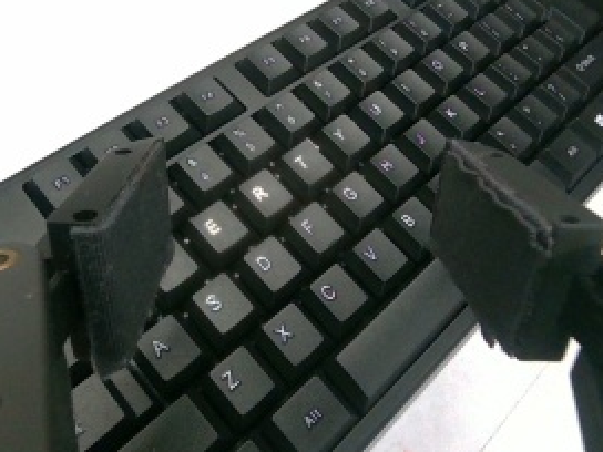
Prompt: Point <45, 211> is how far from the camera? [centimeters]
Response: 13.9 centimeters.

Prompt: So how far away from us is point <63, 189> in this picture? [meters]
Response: 0.139 meters.

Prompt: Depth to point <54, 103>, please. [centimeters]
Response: 17.6 centimeters.

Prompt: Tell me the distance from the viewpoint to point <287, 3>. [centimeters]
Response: 22.6 centimeters.

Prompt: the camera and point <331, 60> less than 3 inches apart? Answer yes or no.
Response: No.

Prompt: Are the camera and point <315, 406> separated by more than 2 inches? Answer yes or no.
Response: Yes.

